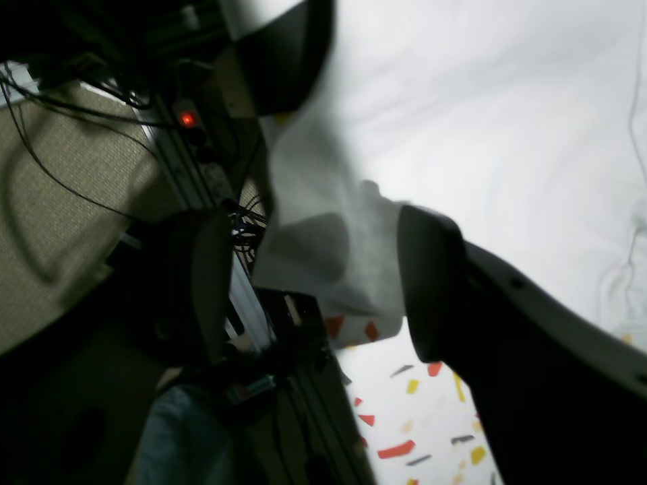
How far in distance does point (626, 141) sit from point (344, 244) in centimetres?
16.0

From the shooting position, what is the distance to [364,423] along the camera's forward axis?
0.623 ft

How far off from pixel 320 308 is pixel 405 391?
0.232ft

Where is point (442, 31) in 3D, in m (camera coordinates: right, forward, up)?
(0.045, 0.140, 0.079)

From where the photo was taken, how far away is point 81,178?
2.629ft

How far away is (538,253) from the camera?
7.19 inches

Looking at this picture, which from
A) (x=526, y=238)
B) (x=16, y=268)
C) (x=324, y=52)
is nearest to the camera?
(x=324, y=52)

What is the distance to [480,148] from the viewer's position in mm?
158

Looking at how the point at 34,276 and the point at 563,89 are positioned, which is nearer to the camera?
the point at 563,89

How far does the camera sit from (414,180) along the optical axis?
0.490ft

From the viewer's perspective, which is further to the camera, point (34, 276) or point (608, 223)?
point (34, 276)

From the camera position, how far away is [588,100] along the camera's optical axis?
17.4 centimetres

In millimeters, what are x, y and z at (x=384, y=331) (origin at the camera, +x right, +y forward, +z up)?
(28, 175, -42)

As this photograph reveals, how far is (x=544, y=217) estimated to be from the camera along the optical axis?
17.9 centimetres

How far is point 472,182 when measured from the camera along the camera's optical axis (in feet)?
0.527

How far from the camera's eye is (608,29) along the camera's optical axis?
17.0 cm

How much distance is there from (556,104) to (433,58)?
6.8 cm

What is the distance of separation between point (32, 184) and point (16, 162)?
52 millimetres

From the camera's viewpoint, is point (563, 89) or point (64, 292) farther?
point (64, 292)

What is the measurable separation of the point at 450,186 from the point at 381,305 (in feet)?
0.190

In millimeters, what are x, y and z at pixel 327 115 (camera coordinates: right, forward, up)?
(1, 130, 45)

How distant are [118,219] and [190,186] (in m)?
0.202

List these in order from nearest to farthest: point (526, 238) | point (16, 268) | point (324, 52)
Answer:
point (324, 52) < point (526, 238) < point (16, 268)
